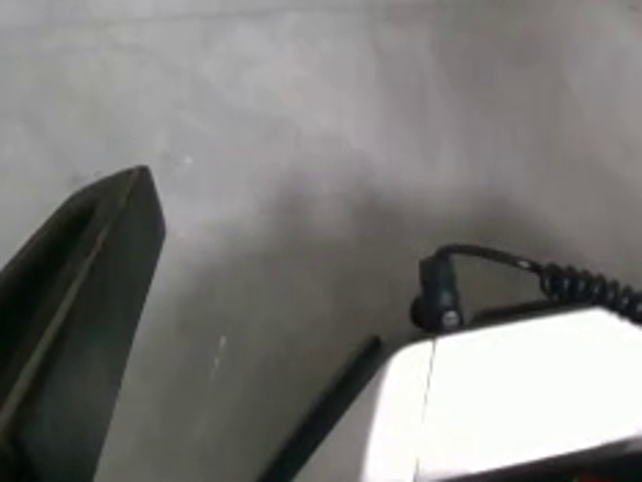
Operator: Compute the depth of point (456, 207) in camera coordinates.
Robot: Somewhere near 819 millimeters.
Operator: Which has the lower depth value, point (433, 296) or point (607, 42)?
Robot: Point (433, 296).
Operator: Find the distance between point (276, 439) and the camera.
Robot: Roughly 788 millimeters.
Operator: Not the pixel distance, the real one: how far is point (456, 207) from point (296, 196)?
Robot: I get 145 millimeters.
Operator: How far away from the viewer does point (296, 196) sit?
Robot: The camera is 800 millimeters from point (296, 196).
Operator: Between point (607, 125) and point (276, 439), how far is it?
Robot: I get 423 millimeters.
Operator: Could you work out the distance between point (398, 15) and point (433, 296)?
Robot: Estimated: 342 millimeters.
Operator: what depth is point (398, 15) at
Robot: It's 822 millimeters away.
